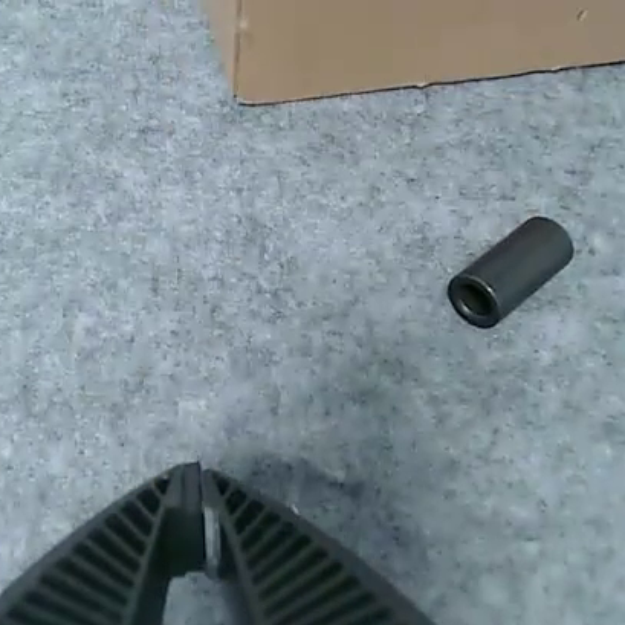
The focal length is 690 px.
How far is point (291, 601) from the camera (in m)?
0.095
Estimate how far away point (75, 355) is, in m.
0.191
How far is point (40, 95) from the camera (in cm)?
23.5
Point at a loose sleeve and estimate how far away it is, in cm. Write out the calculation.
Pixel: (511, 274)
Opposite edges: (457, 314), (564, 230)
Size in pixels = √((564 − 457)² + (314 − 230)²) = 136 px
True size ≈ 3.8 cm
Distance = focal length × true size / size in pixels = 690 × 3.8 / 136 = 19.3 cm
